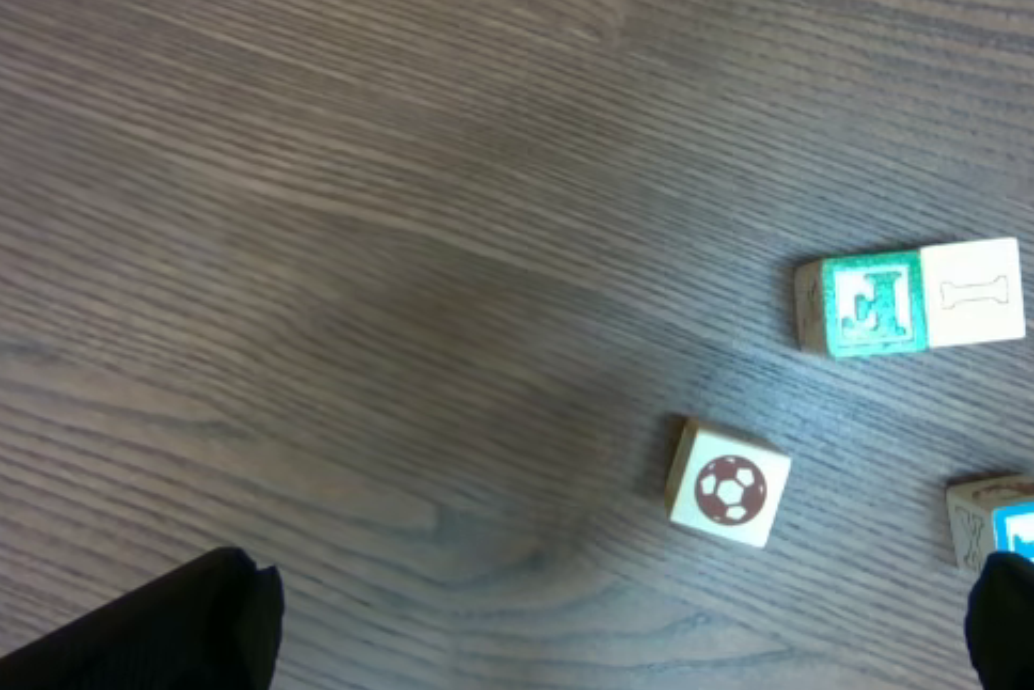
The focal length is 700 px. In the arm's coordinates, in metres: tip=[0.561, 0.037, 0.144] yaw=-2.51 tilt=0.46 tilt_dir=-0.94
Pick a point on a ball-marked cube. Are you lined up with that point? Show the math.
Ball-marked cube: at (727, 481)
Going straight down, the gripper lands at: (593, 442)
Offset right in the image ≈ 0.040 m
Offset up in the image ≈ -0.007 m
Image right, in the arm's axes = (cos(yaw), sin(yaw)) = (cos(-2.51), sin(-2.51)) = (-0.807, -0.590)
Image up, in the arm's axes = (-sin(yaw), cos(yaw)) = (0.590, -0.807)
Move = offset right × image right + offset up × image up = 0.040 × (-0.807, -0.590) + (-0.007) × (0.590, -0.807) = (-0.036, -0.018) m
Goal = tip + move = (0.561, 0.037) + (-0.036, -0.018) = (0.525, 0.019) m
Distance to move = √((-0.036)² + (-0.018)²) = 0.040 m
Lined up (within 0.02 m)? 0.040 ≥ 0.02, so no
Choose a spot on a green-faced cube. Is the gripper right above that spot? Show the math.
Green-faced cube: at (859, 291)
Going straight down, the gripper lands at: (593, 442)
Offset right in the image ≈ 0.079 m
Offset up in the image ≈ 0.051 m
Image right, in the arm's axes = (cos(yaw), sin(yaw)) = (cos(-2.51), sin(-2.51)) = (-0.807, -0.590)
Image up, in the arm's axes = (-sin(yaw), cos(yaw)) = (0.590, -0.807)
Move = offset right × image right + offset up × image up = 0.079 × (-0.807, -0.590) + 0.051 × (0.590, -0.807) = (-0.034, -0.088) m
Goal = tip + move = (0.561, 0.037) + (-0.034, -0.088) = (0.527, -0.051) m
Distance to move = √((-0.034)² + (-0.088)²) = 0.094 m
Lined up (within 0.02 m)? 0.094 ≥ 0.02, so no
